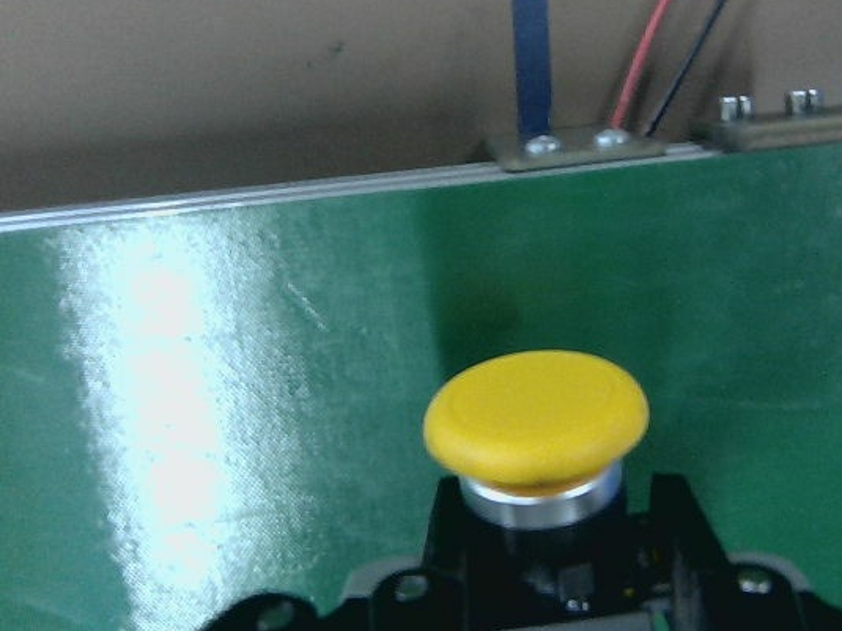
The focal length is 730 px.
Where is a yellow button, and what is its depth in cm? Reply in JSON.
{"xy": [532, 420], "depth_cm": 13.8}
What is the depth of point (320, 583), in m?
0.171
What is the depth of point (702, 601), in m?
0.114
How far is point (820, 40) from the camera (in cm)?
21.5
